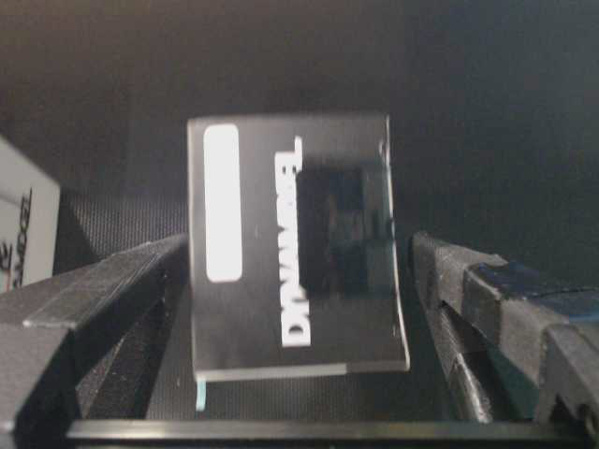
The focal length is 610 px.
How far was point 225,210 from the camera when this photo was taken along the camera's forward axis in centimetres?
14.3

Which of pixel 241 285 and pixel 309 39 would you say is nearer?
pixel 241 285

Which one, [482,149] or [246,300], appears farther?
[482,149]

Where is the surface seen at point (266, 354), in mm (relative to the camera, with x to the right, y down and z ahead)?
(-7, 27, 136)

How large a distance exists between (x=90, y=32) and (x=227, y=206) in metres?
0.114

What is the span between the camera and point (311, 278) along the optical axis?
0.141 meters

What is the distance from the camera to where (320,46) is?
0.222 m

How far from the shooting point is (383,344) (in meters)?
0.139

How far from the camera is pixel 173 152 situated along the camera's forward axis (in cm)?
20.6

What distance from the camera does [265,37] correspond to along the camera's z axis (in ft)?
0.726

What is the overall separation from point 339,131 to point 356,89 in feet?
0.242

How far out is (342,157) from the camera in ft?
0.488

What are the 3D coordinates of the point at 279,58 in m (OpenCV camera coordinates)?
(-0.006, -0.063, 0.219)

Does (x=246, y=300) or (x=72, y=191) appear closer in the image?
(x=246, y=300)

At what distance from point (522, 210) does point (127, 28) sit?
0.511 feet

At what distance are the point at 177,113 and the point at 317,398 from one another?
106mm

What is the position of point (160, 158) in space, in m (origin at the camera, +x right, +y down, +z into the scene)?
(-0.045, -0.025, 0.204)

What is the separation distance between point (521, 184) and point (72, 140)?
158mm

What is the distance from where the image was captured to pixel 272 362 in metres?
0.136

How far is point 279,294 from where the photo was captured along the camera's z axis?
14.0cm

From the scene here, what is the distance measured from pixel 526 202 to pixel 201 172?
0.420ft
